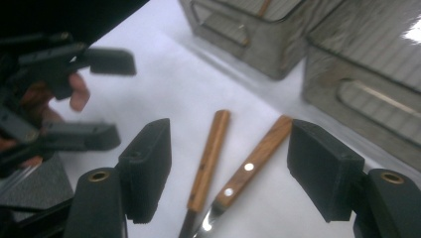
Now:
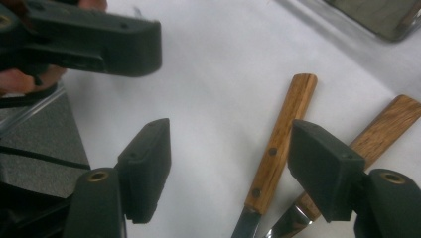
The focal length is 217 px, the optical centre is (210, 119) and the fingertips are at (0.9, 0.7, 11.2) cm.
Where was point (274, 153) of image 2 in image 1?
[203, 168]
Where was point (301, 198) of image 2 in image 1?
[217, 194]
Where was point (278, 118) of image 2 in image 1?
[206, 143]
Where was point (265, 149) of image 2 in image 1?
[198, 166]
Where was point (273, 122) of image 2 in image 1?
[203, 146]
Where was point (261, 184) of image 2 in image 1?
[195, 191]
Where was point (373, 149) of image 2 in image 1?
[263, 154]
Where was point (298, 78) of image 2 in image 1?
[217, 114]
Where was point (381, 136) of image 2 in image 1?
[268, 144]
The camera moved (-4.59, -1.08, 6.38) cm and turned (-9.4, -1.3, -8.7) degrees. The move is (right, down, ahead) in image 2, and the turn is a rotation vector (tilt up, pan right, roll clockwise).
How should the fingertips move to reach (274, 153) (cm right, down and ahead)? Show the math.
Same point in image 1: (203, 168)
Lens distortion: small
Without the rotation = (203, 168) rotated by (9.4, 1.3, 8.7) degrees = (204, 131)
Parallax in x = 204 - 274 = -70 px
Pixels from centre = 204 - 210 = -6 px
Depth = (focal length × move right - pixels from centre × move ahead) / parallax = (217 × (-4.59) - (-6) × 6.38) / (-70) = (-996.03 - (-38.28)) / (-70) = -957.75 / (-70) = 13.7 cm
Right of the camera = (x - centre x) × depth / focal length = (274 - 210) × 13.7 / 217 = 4.0 cm
Down from the camera = (y - centre y) × depth / focal length = (153 - 119) × 13.7 / 217 = 2.1 cm
From the fingertips = (right, down, depth) - fingertips = (4.0, 2.1, 13.7) - (0.9, 0.7, 11.2) = (3.1, 1.4, 2.5) cm
Between the fingers? no
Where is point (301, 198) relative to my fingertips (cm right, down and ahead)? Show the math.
Same point in image 1: (217, 194)
Lens distortion: small
Without the rotation = (217, 194) rotated by (9.4, 1.3, 8.7) degrees = (213, 157)
Parallax in x = 213 - 301 = -88 px
Pixels from centre = 213 - 210 = 3 px
Depth = (focal length × move right - pixels from centre × move ahead) / parallax = (217 × (-4.59) - 3 × 6.38) / (-88) = (-996.03 - 19.14) / (-88) = -1015.17 / (-88) = 11.5 cm
Right of the camera = (x - centre x) × depth / focal length = (301 - 210) × 11.5 / 217 = 4.8 cm
Down from the camera = (y - centre y) × depth / focal length = (198 - 119) × 11.5 / 217 = 4.2 cm
From the fingertips = (right, down, depth) - fingertips = (4.8, 4.2, 11.5) - (0.9, 0.7, 11.2) = (3.9, 3.5, 0.3) cm
Between the fingers? no
